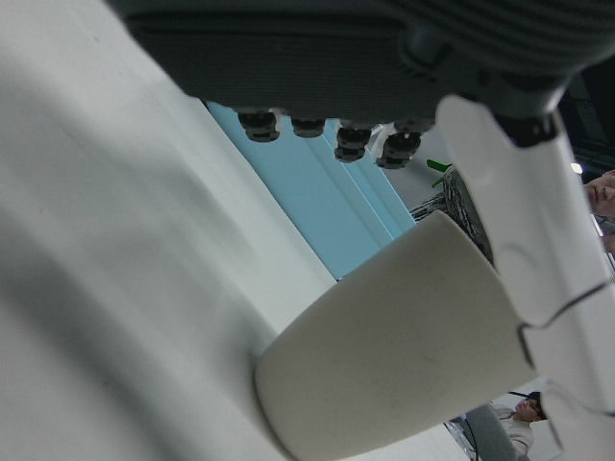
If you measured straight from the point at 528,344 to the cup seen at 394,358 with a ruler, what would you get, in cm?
7.7 cm
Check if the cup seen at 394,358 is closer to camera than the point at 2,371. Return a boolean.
False
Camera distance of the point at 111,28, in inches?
13.1 in
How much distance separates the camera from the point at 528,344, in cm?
8.9 cm
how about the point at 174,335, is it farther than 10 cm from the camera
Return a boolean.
True
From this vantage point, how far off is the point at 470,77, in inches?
2.8 in
